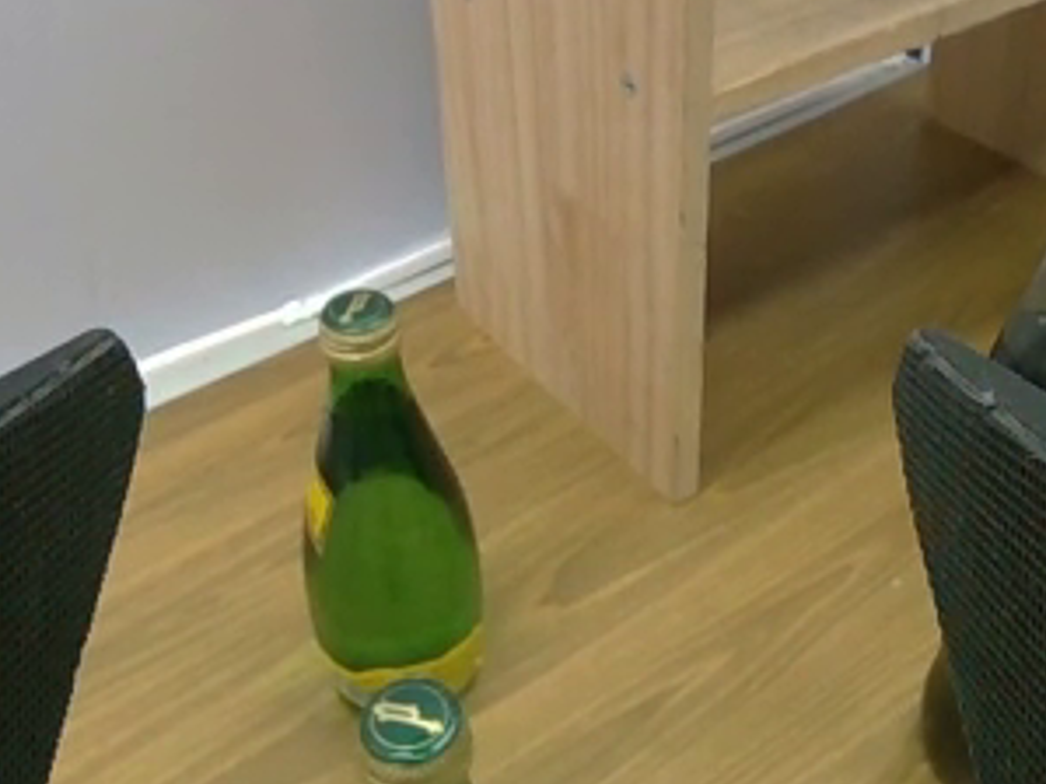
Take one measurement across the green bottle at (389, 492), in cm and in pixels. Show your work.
True size ≈ 5.8 cm
Edges: (308, 502), (461, 485)
Size in the image = √((461 - 308)² + (502 - 485)²) = 154 px
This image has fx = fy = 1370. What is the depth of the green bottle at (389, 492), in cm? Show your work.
Distance = focal length × true size / size in the image = 1370 × 5.8 / 154 = 51.6 cm
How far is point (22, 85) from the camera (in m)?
0.65
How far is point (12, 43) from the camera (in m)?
0.64
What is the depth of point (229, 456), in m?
0.69
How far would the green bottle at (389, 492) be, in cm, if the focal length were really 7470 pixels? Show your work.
Distance = focal length × true size / size in the image = 7470 × 5.8 / 154 = 281.3 cm
